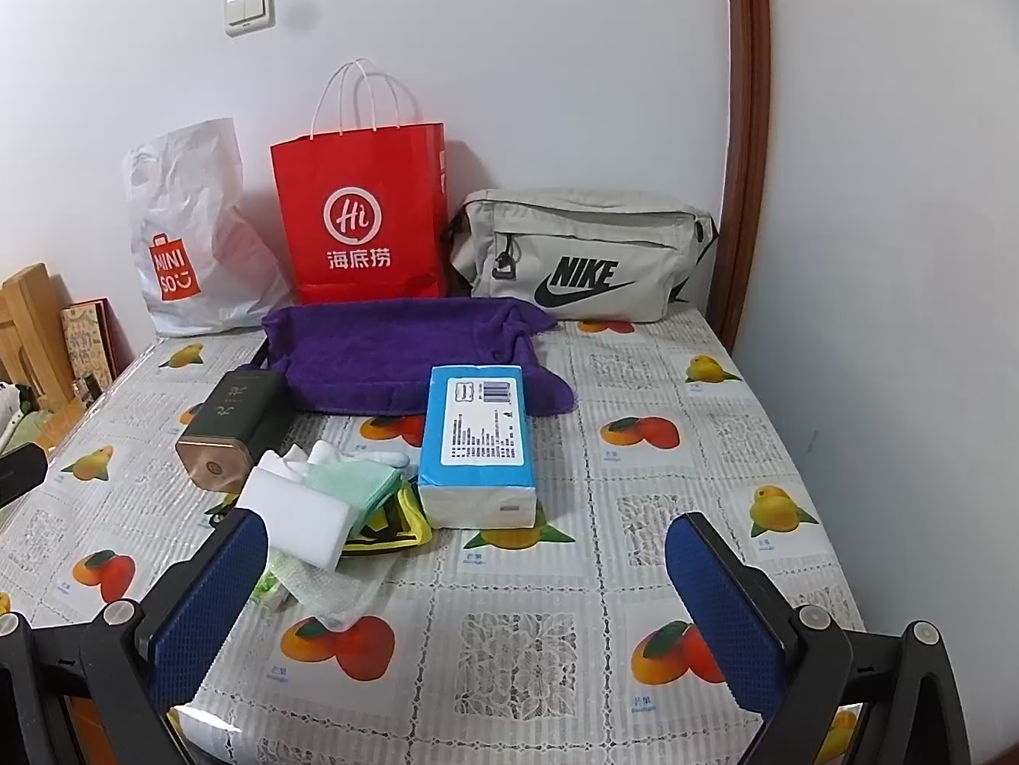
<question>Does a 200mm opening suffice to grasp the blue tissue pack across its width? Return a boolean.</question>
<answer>True</answer>
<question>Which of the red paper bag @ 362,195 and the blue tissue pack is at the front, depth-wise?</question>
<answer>The blue tissue pack</answer>
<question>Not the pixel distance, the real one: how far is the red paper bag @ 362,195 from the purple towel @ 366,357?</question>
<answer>Approximately 223mm</answer>
